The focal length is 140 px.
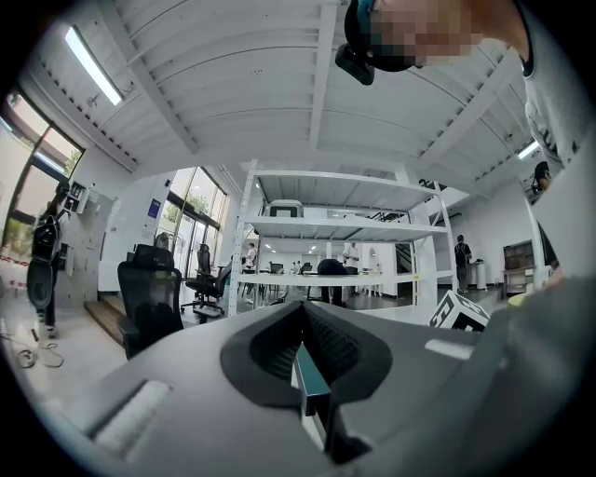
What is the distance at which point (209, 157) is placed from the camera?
1745mm

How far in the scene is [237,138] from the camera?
168.7 centimetres

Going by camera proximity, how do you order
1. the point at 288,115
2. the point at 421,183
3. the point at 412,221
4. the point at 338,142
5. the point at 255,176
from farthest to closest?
the point at 421,183
the point at 338,142
the point at 412,221
the point at 288,115
the point at 255,176

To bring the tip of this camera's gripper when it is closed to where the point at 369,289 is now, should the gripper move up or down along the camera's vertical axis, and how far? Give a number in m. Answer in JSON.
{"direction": "down", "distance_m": 1.557}

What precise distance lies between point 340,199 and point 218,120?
187.1cm

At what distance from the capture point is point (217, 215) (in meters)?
5.673

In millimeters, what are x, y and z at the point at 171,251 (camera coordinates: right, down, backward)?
(-3666, 409, -3193)

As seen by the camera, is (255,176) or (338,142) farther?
(338,142)

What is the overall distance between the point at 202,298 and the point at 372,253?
4.769 m

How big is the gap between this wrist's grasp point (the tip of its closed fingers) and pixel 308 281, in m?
0.816

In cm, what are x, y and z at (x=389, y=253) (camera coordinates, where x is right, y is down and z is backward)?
(254.0, 48.3, -356.7)

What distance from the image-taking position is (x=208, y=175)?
4.720m

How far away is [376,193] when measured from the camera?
4.241ft

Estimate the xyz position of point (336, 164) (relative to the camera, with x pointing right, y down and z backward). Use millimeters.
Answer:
(525, -1037, -1845)

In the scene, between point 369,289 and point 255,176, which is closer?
point 255,176

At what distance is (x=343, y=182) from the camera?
1.167 m

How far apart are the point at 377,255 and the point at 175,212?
6.364 m

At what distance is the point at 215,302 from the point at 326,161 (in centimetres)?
302.9

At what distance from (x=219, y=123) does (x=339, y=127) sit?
1.582 m

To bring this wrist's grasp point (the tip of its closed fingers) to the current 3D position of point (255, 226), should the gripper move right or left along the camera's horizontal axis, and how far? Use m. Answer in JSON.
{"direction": "left", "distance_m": 0.362}

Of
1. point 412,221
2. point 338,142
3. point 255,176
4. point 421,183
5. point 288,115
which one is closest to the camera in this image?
point 255,176

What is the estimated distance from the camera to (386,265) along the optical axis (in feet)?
12.022

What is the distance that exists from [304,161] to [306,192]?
725mm

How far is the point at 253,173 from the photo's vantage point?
105.5cm

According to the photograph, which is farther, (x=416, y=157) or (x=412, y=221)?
(x=416, y=157)

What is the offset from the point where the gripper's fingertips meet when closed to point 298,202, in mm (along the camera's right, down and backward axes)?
(-20, -346, -1067)

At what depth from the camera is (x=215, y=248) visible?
555.4 centimetres
